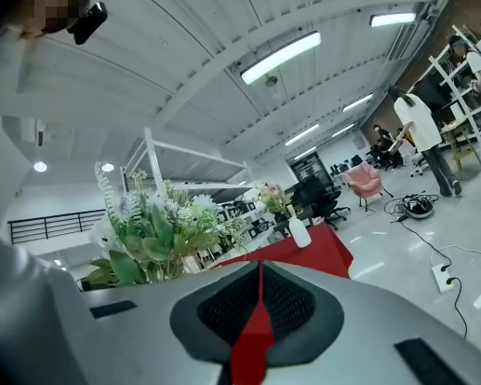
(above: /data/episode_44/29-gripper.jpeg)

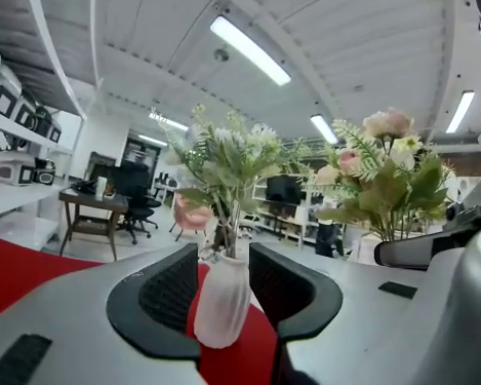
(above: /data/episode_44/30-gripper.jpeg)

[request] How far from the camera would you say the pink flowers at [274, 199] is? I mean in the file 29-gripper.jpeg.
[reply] The camera is separated from the pink flowers at [274, 199] by 55.8 centimeters.
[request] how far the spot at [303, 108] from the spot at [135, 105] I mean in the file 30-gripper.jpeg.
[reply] Between the spot at [303, 108] and the spot at [135, 105], the distance is 421.1 centimeters.
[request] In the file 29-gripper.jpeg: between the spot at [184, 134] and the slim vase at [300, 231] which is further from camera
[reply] Of the spot at [184, 134] and the slim vase at [300, 231], the camera is farther from the spot at [184, 134].
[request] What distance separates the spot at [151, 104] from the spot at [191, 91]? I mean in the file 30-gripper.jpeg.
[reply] The spot at [151, 104] and the spot at [191, 91] sit about 143.6 centimeters from each other.
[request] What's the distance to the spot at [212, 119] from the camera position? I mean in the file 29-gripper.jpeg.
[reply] From where the picture was taken, the spot at [212, 119] is about 253.3 centimeters away.
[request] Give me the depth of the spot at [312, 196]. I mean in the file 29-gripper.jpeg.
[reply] The spot at [312, 196] has a depth from the camera of 270.4 centimeters.
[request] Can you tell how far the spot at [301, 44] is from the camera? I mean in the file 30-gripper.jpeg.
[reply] The distance from the camera to the spot at [301, 44] is 136.1 centimeters.
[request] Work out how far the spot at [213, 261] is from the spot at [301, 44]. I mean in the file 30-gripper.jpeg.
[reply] The real-world distance between the spot at [213, 261] and the spot at [301, 44] is approximately 303.0 centimeters.
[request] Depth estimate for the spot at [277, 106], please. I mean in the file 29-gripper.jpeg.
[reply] The picture puts the spot at [277, 106] at a depth of 283.4 centimeters.
